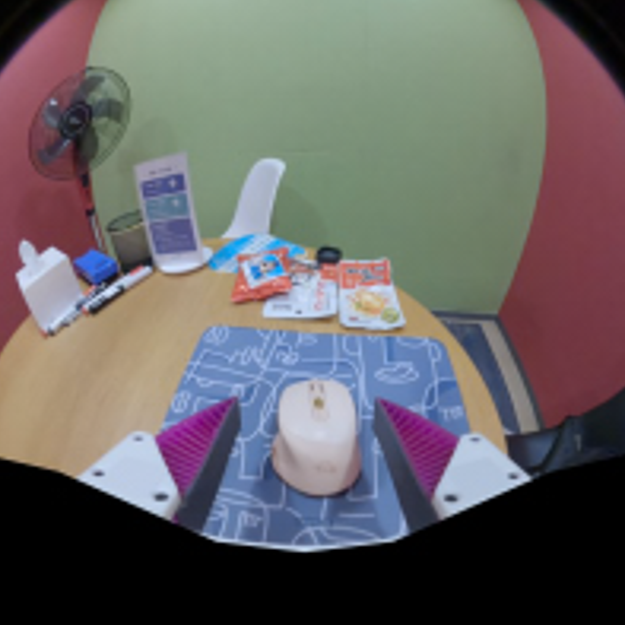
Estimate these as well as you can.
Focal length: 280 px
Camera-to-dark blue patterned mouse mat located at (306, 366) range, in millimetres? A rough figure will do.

296

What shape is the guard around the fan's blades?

Round, like a circle

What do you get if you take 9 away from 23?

Taking 9 away from 23 leaves 14.

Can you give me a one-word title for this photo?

Tabletop

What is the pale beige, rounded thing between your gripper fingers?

A computer mouse

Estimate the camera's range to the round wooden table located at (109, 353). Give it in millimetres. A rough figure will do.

292

